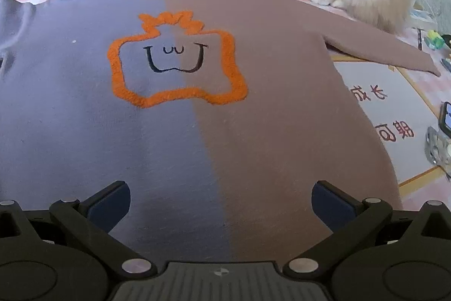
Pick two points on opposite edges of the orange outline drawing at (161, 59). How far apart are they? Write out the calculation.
Real size ≈ 13.6 cm
Opposite edges: (109, 62), (234, 56)
Apparent size = √((234 - 109)² + (62 - 56)²) = 125 px
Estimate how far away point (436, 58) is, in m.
0.46
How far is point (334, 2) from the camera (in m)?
0.49
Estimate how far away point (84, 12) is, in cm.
33.9
